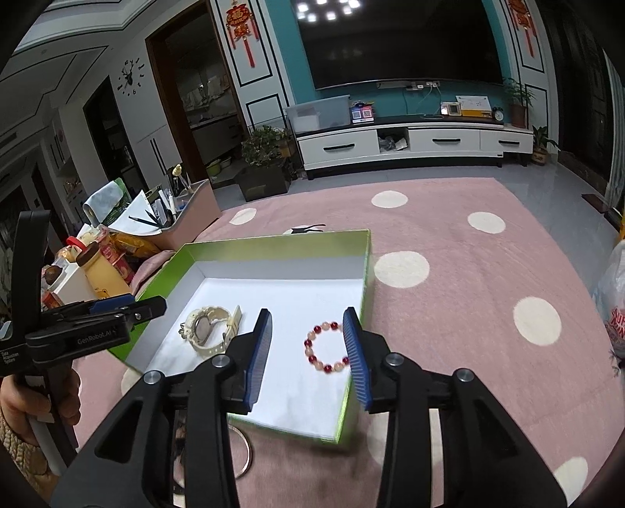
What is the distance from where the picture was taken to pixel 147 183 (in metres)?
2.548

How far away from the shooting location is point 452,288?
24.3 centimetres

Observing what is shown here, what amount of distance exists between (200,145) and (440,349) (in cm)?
331.9

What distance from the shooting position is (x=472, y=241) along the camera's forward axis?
29.3 centimetres

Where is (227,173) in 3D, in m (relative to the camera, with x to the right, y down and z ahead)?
(-1.113, -1.091, 3.006)

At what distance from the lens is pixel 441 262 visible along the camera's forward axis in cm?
28.1

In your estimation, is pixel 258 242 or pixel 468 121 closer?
pixel 258 242

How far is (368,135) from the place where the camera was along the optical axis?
1.557 m

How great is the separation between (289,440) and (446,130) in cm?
191.2

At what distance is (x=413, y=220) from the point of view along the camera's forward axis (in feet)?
1.211

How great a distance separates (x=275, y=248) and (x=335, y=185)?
150.9 centimetres

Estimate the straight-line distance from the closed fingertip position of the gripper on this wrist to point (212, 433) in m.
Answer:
0.088

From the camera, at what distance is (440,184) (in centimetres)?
44.4

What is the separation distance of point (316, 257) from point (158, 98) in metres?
2.800

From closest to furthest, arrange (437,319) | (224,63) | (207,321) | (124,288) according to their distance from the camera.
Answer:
1. (437,319)
2. (207,321)
3. (124,288)
4. (224,63)

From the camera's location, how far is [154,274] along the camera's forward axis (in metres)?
0.439

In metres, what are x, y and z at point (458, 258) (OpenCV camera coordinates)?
(0.198, 0.007, 0.277)

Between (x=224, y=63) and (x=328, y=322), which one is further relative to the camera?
(x=224, y=63)

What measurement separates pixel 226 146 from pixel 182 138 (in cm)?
113.7

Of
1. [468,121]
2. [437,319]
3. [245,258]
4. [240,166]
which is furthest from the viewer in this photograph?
[240,166]

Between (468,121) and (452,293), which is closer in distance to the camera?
(452,293)

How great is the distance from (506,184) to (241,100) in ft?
7.410

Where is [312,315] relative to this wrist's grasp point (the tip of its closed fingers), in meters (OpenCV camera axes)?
(0.003, 0.034, 0.137)

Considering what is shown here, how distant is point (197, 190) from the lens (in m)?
0.507

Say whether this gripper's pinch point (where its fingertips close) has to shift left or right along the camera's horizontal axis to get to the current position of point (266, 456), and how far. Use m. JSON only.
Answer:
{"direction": "left", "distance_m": 0.037}

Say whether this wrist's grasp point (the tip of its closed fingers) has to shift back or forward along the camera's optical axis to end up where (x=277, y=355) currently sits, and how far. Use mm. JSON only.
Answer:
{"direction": "forward", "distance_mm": 105}

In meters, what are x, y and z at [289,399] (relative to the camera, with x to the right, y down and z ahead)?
(-0.018, 0.133, 0.190)
